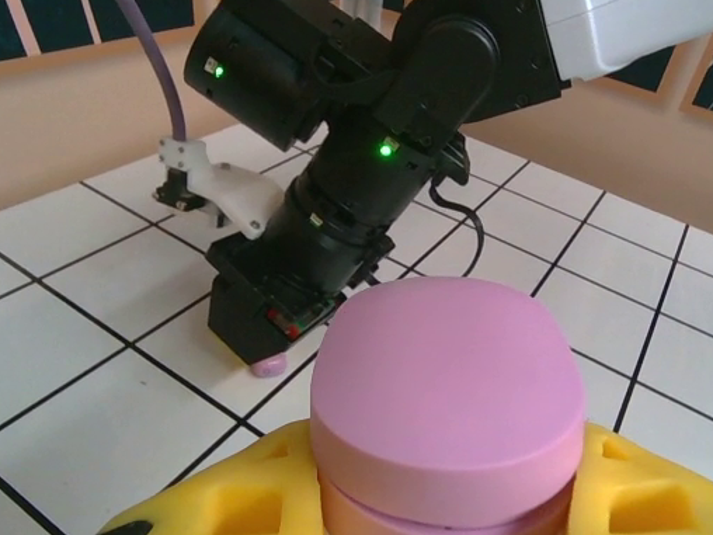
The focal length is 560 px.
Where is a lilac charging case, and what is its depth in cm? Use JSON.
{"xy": [448, 391], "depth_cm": 7.2}
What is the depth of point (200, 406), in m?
0.339
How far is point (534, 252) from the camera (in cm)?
53.6
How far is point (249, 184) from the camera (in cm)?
33.3
